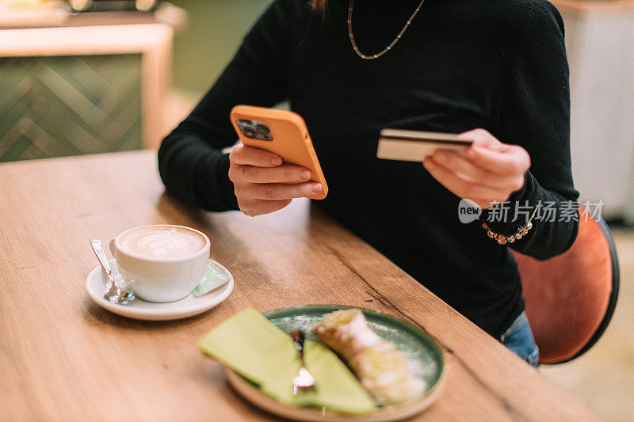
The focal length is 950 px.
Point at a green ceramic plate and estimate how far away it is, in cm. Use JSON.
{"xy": [383, 327], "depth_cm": 95.0}
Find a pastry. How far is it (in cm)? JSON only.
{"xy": [369, 357], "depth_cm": 87.6}
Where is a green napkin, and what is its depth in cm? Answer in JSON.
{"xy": [284, 363], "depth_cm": 88.0}
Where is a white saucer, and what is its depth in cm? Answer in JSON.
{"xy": [152, 307], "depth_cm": 97.8}
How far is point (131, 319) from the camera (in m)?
0.978
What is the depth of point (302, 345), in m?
0.928
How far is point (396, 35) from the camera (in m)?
1.257
